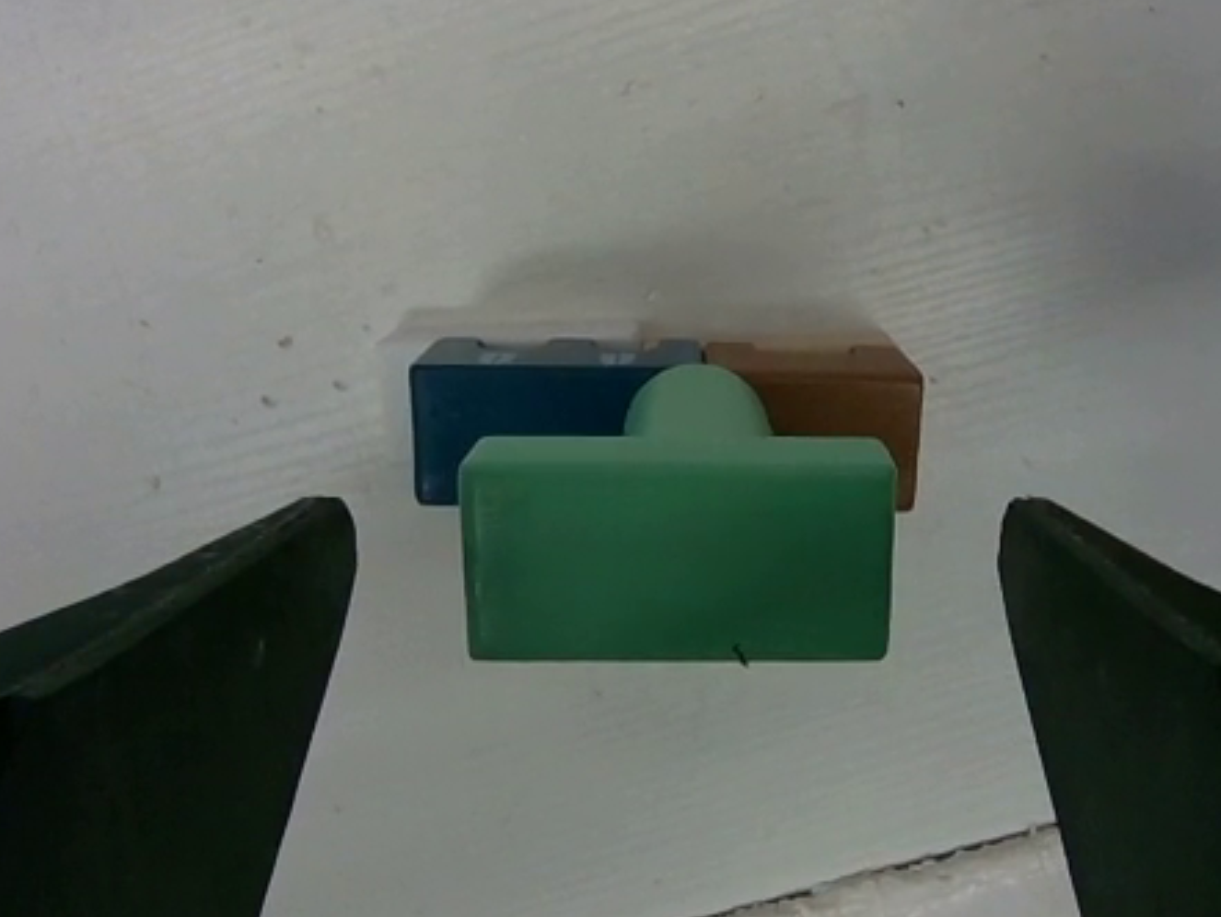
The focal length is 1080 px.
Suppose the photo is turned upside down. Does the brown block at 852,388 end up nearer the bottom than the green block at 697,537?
yes

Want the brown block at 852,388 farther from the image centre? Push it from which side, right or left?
left

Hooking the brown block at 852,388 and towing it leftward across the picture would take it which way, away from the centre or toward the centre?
toward the centre

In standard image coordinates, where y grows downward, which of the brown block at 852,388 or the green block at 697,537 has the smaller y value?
the brown block

